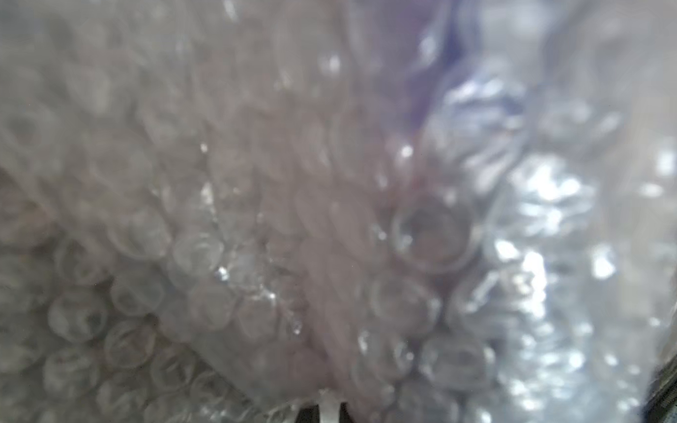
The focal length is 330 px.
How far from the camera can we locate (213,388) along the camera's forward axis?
0.076 m

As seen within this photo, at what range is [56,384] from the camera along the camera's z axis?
0.060 meters

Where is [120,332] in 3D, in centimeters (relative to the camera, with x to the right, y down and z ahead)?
(-4.4, 2.3, 6.4)

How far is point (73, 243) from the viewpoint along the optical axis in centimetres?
5.7

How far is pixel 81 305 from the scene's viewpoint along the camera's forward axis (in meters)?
0.059

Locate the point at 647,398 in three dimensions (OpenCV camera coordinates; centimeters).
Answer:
(30.9, 17.5, 32.7)

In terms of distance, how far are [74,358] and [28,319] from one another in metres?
0.011

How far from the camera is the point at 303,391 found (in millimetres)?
89

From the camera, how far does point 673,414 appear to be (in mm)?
338

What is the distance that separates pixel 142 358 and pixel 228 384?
21 millimetres

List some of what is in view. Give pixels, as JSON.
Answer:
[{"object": "bubble wrap", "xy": [219, 195]}]

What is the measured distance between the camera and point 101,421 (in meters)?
0.065

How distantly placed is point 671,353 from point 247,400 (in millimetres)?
422

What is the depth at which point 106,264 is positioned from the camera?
0.197ft

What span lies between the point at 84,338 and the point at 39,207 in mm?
25
